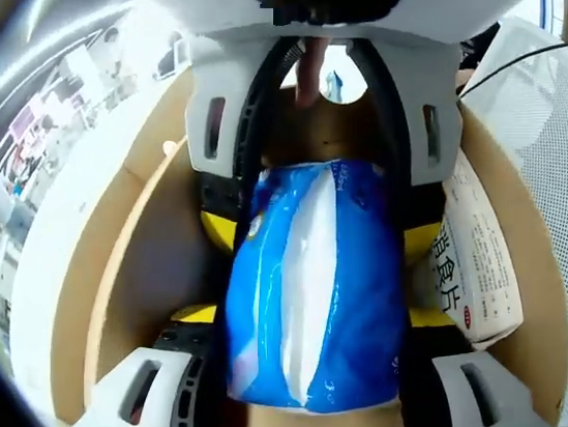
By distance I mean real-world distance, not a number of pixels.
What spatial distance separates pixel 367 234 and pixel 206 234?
88 mm

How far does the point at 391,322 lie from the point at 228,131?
10.4 cm

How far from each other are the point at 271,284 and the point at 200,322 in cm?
3.9

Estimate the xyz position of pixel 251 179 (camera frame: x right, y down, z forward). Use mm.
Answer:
(-15, -15, 99)

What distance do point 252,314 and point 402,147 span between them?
0.292 ft

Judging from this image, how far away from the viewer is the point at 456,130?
6.1 cm

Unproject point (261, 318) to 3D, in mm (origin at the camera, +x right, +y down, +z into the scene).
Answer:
(-10, 42, 81)

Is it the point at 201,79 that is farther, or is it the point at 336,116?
the point at 336,116

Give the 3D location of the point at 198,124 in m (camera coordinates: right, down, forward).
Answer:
(-0.036, -0.036, 0.081)

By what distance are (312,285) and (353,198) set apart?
0.047 m

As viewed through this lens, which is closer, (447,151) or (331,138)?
(447,151)

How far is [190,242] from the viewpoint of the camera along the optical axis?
0.111m

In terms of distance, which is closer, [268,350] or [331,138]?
[268,350]

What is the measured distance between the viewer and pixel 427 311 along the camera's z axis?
8.0 centimetres

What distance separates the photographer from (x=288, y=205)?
0.103 meters

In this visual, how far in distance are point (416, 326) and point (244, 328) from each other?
7.4 centimetres

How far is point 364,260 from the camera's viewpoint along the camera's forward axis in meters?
0.089

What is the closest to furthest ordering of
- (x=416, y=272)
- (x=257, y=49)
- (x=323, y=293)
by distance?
(x=257, y=49) → (x=323, y=293) → (x=416, y=272)

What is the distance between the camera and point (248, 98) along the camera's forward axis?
0.233ft

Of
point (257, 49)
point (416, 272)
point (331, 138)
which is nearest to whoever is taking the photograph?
point (257, 49)

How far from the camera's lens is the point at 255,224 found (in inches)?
4.22

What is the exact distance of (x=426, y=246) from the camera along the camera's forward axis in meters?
0.097

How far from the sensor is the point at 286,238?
3.82 inches
